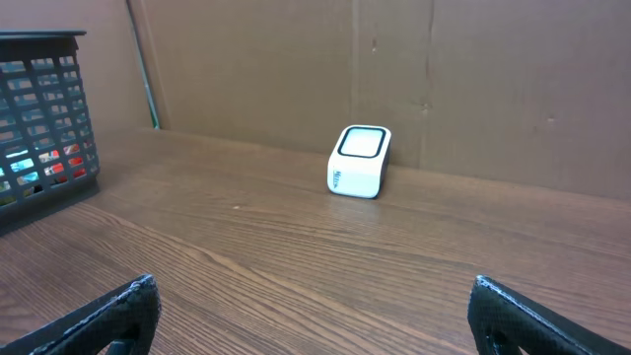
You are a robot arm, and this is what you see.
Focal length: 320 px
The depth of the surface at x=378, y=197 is 53.2 centimetres.
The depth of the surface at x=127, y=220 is 50.6 centimetres.
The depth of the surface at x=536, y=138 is 51.5 centimetres.
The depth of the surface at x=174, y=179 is 64.4 centimetres.
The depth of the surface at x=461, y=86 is 54.3 centimetres.
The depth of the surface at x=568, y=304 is 31.5 centimetres.
